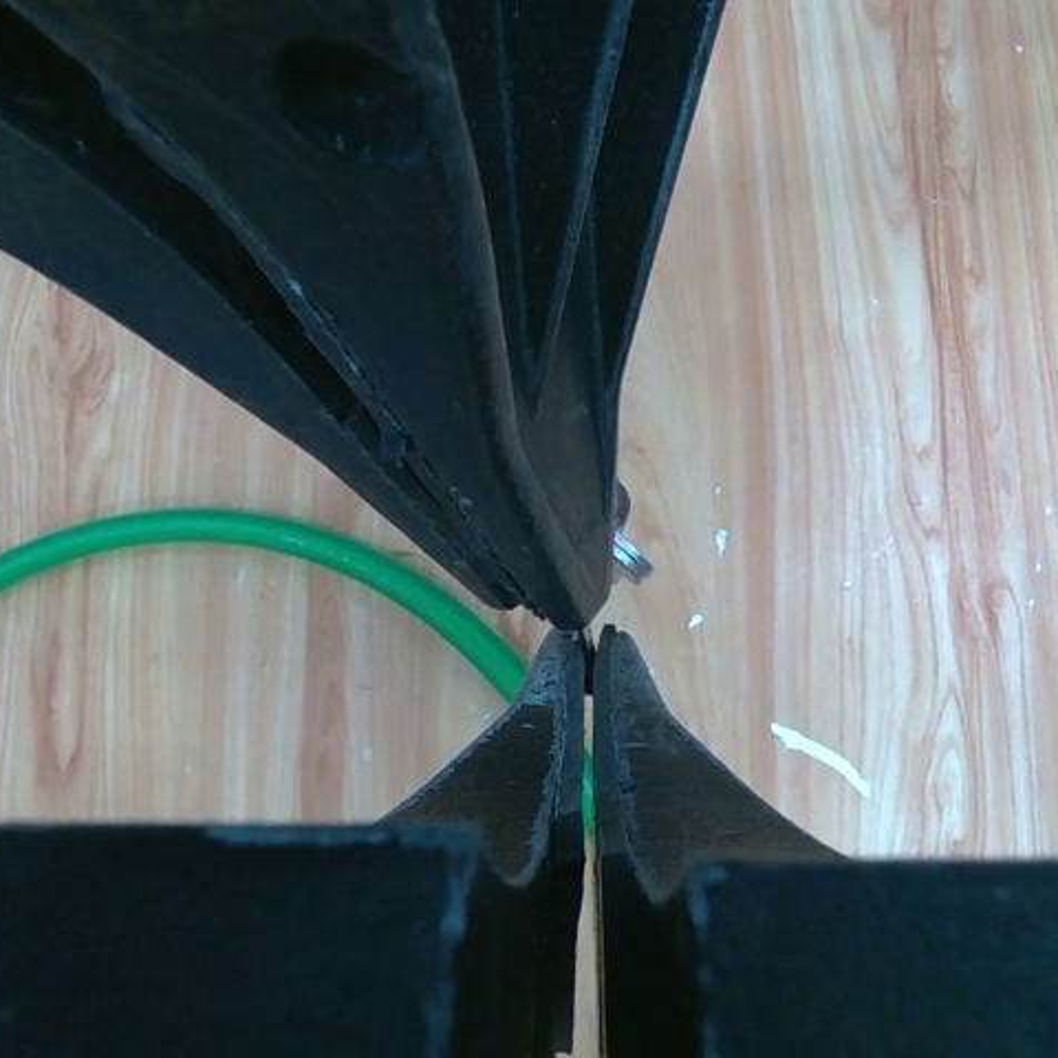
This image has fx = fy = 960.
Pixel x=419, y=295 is 23.4 cm above the table.
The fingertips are 14.6 cm off the table.
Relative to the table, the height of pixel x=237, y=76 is 25.3 cm.
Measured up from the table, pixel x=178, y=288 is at 23.4 cm.
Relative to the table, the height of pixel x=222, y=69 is 25.3 cm.
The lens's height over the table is 29.4 cm.
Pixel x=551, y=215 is 22.4 cm above the table.
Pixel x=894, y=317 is 0.0 cm above the table.
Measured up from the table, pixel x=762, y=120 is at 0.0 cm.
